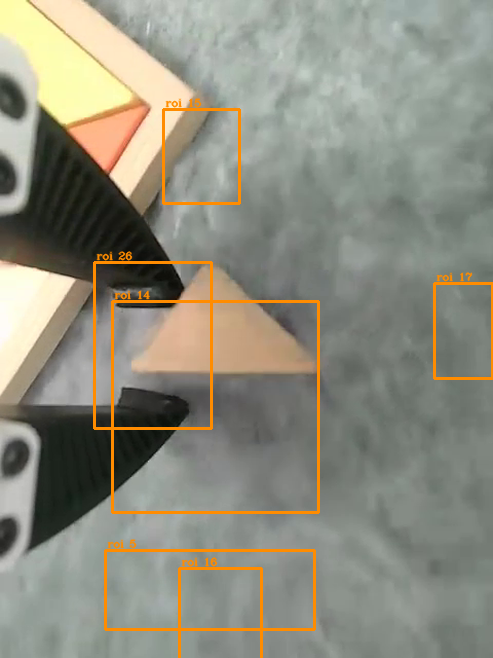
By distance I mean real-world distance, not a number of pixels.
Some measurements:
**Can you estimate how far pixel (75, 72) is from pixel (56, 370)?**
about 8.8 cm

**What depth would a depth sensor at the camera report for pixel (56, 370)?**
about 14.8 cm

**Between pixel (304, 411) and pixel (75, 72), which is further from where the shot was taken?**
pixel (75, 72)

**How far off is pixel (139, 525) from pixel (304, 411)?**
about 6.1 cm

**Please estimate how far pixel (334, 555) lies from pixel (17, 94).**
about 10.8 cm

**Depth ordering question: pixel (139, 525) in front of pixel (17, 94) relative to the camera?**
no

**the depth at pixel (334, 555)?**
about 10.6 cm

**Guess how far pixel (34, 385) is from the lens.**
about 15.3 cm

